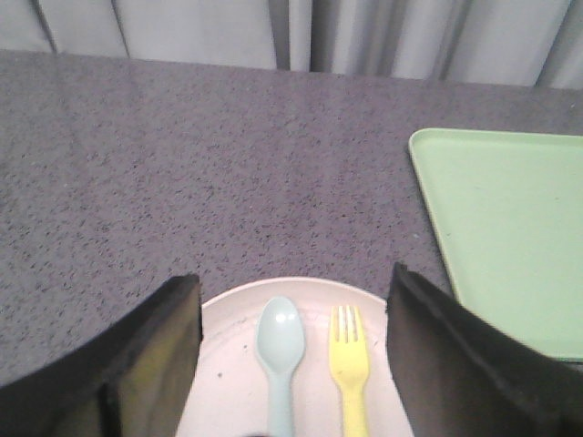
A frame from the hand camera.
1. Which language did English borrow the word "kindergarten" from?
German
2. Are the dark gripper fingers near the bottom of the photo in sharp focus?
No, the dark gripper fingers look blurry.
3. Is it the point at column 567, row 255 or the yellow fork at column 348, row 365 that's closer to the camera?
the yellow fork at column 348, row 365
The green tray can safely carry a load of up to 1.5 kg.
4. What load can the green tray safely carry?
Up to 1.5 kg
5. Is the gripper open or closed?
The gripper is open.
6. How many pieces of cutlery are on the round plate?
Two
